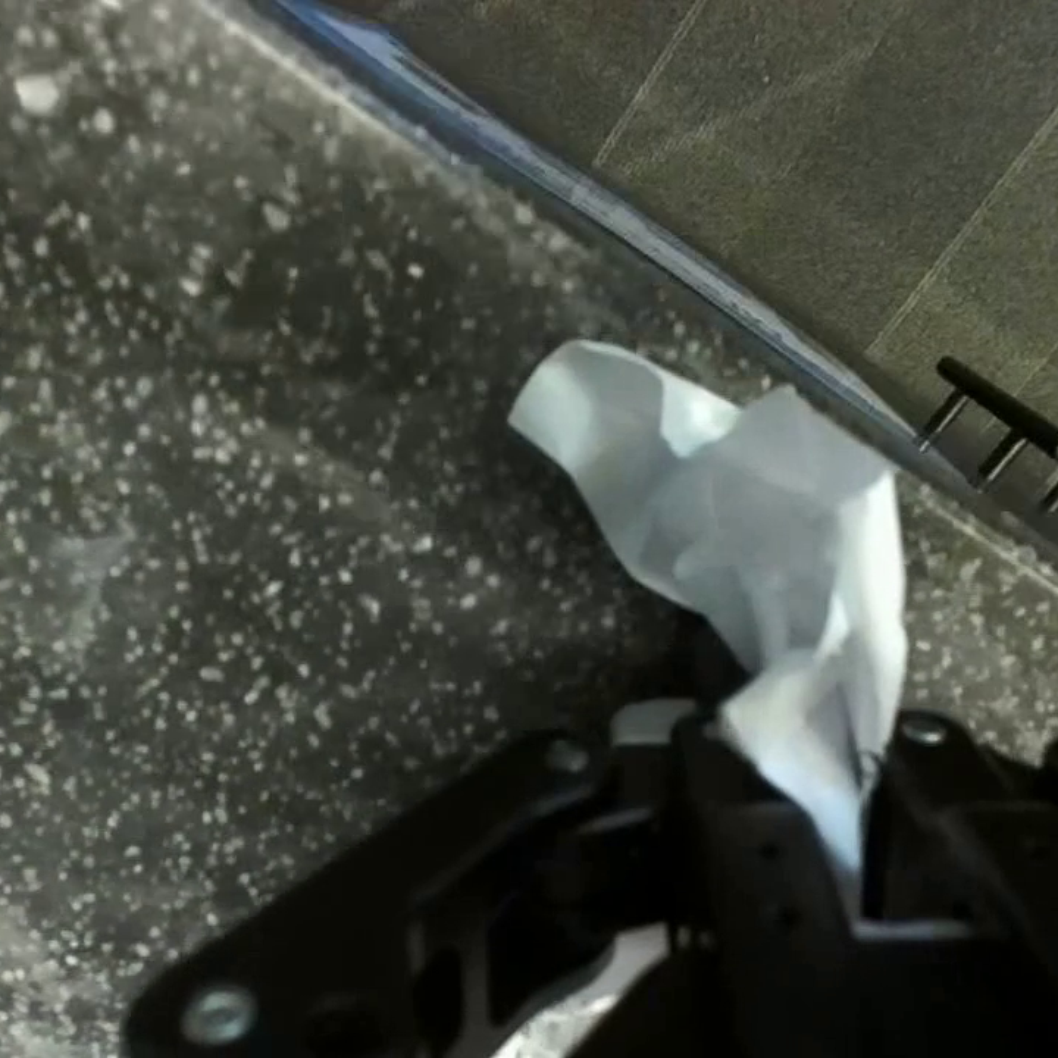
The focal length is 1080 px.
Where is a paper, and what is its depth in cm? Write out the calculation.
Location: (739, 497)
Opposite edges: (702, 614), (893, 482)
Apparent size = sqrt((893 - 702)^2 + (614 - 482)^2) = 232 px
Real size: about 3.2 cm
Distance from the camera = focal length * real size / apparent size = 1080 * 3.2 / 232 = 14.9 cm
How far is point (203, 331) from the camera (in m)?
0.153
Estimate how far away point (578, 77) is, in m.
0.906
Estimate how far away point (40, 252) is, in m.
0.149
